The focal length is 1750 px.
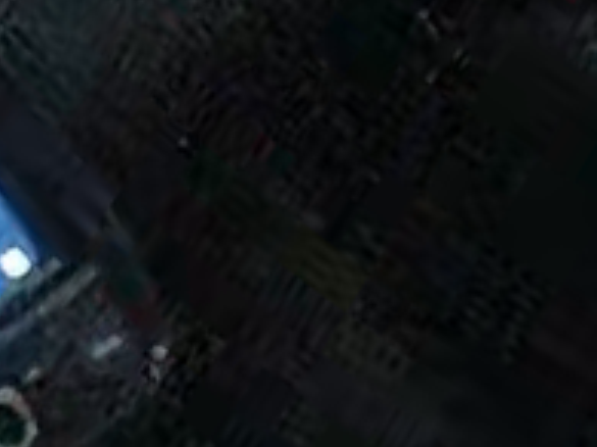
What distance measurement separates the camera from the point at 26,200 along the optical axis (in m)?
0.731

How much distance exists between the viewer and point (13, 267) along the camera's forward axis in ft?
2.419

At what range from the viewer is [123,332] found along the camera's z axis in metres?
0.739

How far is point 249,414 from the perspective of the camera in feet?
2.417

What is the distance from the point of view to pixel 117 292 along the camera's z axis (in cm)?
73.4

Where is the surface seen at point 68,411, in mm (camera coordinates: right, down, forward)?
(-97, 79, 733)

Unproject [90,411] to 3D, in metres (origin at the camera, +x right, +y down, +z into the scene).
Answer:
(-0.088, 0.080, 0.736)

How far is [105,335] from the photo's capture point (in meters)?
0.740

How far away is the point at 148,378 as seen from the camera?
740 millimetres

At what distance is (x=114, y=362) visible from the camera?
741 millimetres

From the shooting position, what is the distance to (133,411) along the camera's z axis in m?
0.739

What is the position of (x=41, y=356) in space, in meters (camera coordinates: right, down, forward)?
(-0.109, 0.056, 0.735)
